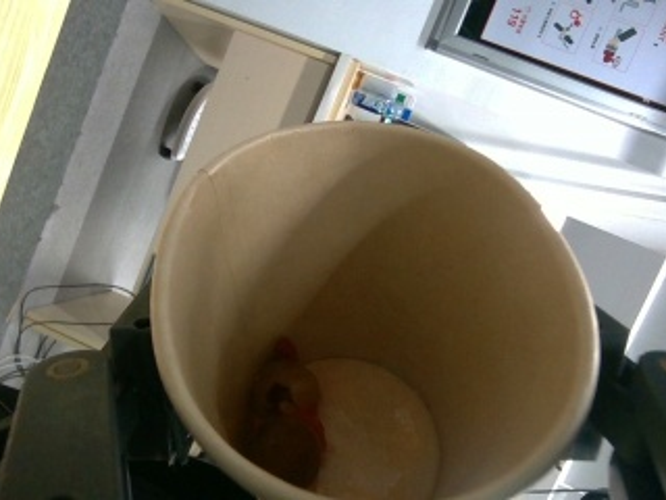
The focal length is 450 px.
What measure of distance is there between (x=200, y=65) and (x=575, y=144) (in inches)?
57.41

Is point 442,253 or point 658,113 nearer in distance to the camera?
point 442,253

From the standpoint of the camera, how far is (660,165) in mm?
1396

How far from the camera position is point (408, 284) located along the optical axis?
128 mm

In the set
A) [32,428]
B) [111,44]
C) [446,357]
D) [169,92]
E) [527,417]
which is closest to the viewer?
[32,428]

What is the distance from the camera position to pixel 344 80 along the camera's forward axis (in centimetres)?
138.0

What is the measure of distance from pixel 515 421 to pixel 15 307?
5.514 ft

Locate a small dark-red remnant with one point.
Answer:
(284, 417)

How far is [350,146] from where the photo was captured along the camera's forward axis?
3.85 inches

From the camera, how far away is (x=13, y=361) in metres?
1.50

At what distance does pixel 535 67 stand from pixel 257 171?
1543 mm

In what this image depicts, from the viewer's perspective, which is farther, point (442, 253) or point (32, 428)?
point (442, 253)

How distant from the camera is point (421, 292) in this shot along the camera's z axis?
0.13m

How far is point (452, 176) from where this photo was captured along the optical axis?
9.6cm

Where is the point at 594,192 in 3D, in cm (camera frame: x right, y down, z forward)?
(98.7, -21.7, 176.5)

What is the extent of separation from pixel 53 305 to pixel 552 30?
1877mm

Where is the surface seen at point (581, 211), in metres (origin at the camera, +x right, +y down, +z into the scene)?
(1.097, -0.170, 2.059)

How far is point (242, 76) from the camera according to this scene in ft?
4.61

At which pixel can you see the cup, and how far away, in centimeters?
[408,271], 12.5 centimeters
